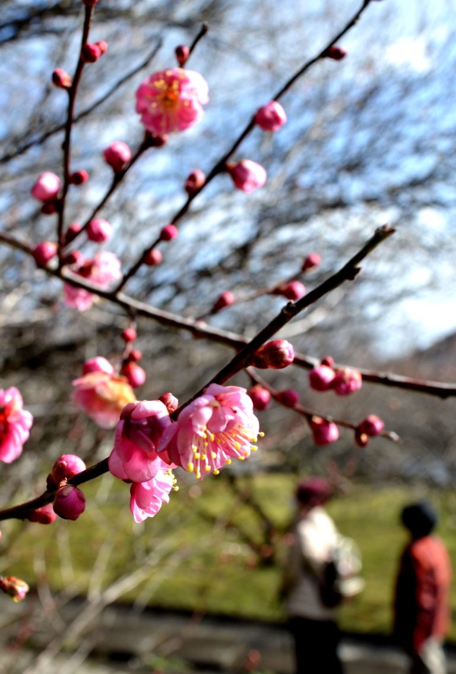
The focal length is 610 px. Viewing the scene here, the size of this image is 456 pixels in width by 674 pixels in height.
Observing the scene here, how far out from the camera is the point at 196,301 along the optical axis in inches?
161

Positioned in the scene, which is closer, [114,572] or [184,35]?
[184,35]

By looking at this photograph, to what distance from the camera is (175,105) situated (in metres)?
1.68

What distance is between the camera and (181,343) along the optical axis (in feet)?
13.7

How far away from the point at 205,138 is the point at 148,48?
91cm

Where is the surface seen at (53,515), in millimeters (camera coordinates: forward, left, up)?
(965, 277, -282)

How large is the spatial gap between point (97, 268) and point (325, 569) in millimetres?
3674

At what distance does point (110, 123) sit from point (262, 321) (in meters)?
1.96

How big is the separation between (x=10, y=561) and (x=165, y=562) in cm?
145

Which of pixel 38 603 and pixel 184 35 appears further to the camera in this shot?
pixel 38 603

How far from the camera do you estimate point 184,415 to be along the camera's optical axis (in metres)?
0.81

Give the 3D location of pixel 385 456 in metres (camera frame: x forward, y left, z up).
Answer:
(11.66, -3.02, -2.28)

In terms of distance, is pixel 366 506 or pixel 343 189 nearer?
pixel 343 189

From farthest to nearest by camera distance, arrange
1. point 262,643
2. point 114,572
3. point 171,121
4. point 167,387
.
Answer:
1. point 114,572
2. point 262,643
3. point 167,387
4. point 171,121

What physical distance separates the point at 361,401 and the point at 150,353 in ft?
17.4

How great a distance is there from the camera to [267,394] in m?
1.44

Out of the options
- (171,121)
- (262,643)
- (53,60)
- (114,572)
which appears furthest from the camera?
(114,572)

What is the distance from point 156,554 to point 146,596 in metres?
4.65

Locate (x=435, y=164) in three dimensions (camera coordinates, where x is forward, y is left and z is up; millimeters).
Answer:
(3932, -1342, 1112)

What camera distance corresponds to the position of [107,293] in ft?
5.54

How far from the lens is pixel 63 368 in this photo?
4434 millimetres

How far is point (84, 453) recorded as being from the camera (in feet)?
13.2

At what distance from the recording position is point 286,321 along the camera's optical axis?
0.79 m
